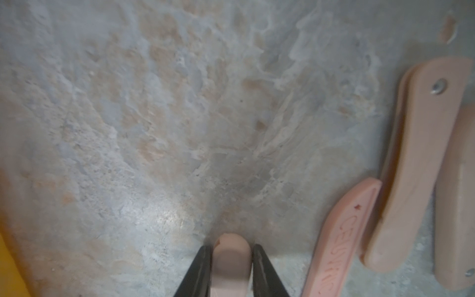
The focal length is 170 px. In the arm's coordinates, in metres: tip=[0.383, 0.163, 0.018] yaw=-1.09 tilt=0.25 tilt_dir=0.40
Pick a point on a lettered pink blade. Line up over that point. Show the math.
Lettered pink blade: pixel (339, 244)
Where the gripper would land: (232, 250)
Gap right in the image ≈ 0.060 m
Gap up in the image ≈ 0.005 m
Image right, in the arm's axes = (cos(yaw), sin(yaw)) = (cos(-1.09), sin(-1.09)) = (0.462, -0.887)
Image up, in the arm's axes = (-sin(yaw), cos(yaw)) = (0.887, 0.462)
Move = gap right · image right + gap up · image up = 0.060 · (0.462, -0.887) + 0.005 · (0.887, 0.462) = (0.032, -0.051) m
New position = tip + move = (0.383, 0.163) + (0.032, -0.051) = (0.415, 0.112) m
Length of the move = √(0.032² + (-0.051)²) = 0.060 m
Lined up already (within 0.02 m)? 0.060 ≥ 0.02, so no
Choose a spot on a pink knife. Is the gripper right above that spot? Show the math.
Pink knife: pixel (230, 267)
Where the gripper would land: (232, 250)
Gap right in the image ≈ -0.001 m
Gap up in the image ≈ -0.003 m
Image right, in the arm's axes = (cos(yaw), sin(yaw)) = (cos(-1.09), sin(-1.09)) = (0.462, -0.887)
Image up, in the arm's axes = (-sin(yaw), cos(yaw)) = (0.887, 0.462)
Move = gap right · image right + gap up · image up = -0.001 · (0.462, -0.887) + (-0.003) · (0.887, 0.462) = (-0.003, 0.000) m
New position = tip + move = (0.383, 0.163) + (-0.003, 0.000) = (0.380, 0.163) m
Length of the move = √((-0.003)² + 0.000²) = 0.003 m
Lined up (within 0.02 m)? 0.003 < 0.02, so yes
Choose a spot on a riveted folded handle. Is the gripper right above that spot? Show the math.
Riveted folded handle: pixel (421, 159)
Where the gripper would land: (232, 250)
Gap right in the image ≈ 0.085 m
Gap up in the image ≈ 0.053 m
Image right, in the arm's axes = (cos(yaw), sin(yaw)) = (cos(-1.09), sin(-1.09)) = (0.462, -0.887)
Image up, in the arm's axes = (-sin(yaw), cos(yaw)) = (0.887, 0.462)
Move = gap right · image right + gap up · image up = 0.085 · (0.462, -0.887) + 0.053 · (0.887, 0.462) = (0.086, -0.051) m
New position = tip + move = (0.383, 0.163) + (0.086, -0.051) = (0.469, 0.112) m
Length of the move = √(0.086² + (-0.051)²) = 0.100 m
Lined up (within 0.02 m)? 0.100 ≥ 0.02, so no
